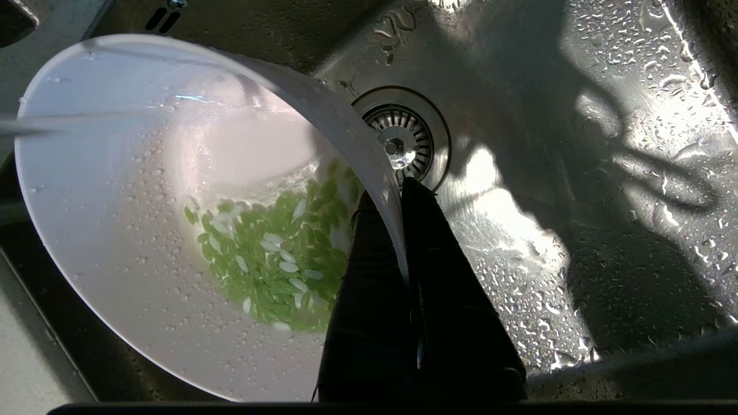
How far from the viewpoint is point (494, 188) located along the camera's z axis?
31.5cm

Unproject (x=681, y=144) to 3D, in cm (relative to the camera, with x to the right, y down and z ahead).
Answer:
(21.4, -4.6, 25.1)

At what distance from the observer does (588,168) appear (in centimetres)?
28.0

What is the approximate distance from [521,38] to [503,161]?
0.304 feet

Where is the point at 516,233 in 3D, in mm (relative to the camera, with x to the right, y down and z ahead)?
(128, 20, 320)

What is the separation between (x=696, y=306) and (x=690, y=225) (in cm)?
6.9

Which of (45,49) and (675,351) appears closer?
(45,49)

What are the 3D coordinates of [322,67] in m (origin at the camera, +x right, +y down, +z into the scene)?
(-0.043, -0.133, 0.342)

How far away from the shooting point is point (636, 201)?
0.899ft

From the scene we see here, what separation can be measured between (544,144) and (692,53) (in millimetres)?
100

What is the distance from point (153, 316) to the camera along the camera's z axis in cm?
15.4

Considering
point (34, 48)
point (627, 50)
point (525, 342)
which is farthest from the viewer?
point (525, 342)

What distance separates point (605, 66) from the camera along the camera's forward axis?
0.255m

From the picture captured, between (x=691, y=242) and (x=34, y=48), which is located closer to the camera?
(x=34, y=48)

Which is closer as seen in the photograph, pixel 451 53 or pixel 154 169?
pixel 154 169

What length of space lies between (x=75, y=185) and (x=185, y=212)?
40 mm

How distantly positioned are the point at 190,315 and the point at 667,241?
32.3 centimetres

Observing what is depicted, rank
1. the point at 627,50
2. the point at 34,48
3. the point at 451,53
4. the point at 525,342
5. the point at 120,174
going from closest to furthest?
the point at 120,174 → the point at 34,48 → the point at 627,50 → the point at 451,53 → the point at 525,342

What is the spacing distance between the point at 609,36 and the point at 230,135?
0.256 m

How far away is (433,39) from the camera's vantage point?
0.969 ft

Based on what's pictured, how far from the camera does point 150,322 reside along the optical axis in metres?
0.153

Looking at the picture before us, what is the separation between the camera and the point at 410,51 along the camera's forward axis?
1.001 ft

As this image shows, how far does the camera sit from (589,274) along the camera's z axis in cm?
30.6
